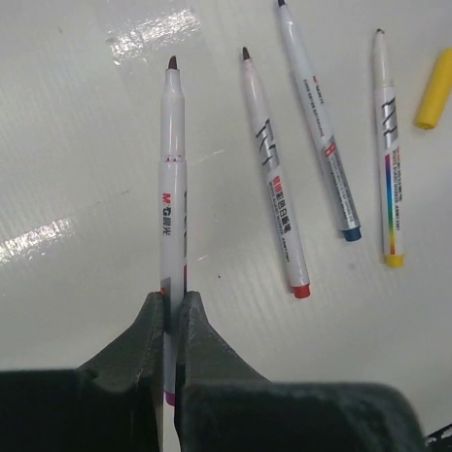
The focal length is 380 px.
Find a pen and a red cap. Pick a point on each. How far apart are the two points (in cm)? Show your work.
Pen: at (256, 99), depth ~ 19.3 cm
Red cap: at (301, 292), depth ~ 20.6 cm
Difference in the image plane ~ 10.4 cm
Depth difference = 20.6 - 19.3 = 1.3 cm
Distance = sqrt(difference in the image plane**2 + depth difference**2) = sqrt(10.4**2 + 1.3**2) = 10.5 cm
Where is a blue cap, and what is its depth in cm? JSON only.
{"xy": [351, 235], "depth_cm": 20.7}
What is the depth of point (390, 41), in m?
0.20
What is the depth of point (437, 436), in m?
0.24
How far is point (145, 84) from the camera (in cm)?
18.8
